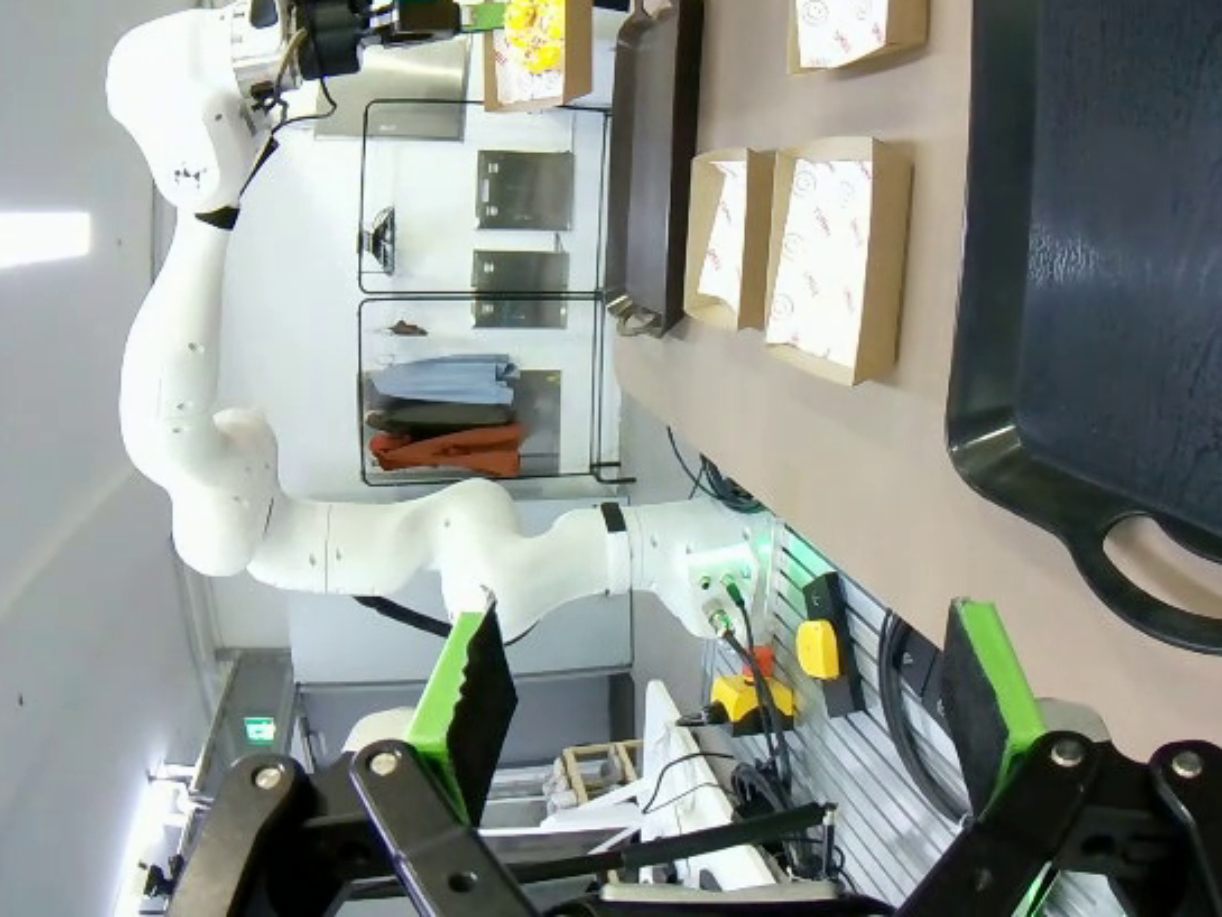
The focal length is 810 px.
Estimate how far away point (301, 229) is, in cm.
367.9
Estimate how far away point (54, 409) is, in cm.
219.5
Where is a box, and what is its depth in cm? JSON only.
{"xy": [891, 189], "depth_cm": 44.3}
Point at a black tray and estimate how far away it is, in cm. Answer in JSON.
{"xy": [1189, 335], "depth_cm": 26.5}
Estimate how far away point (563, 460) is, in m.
4.286
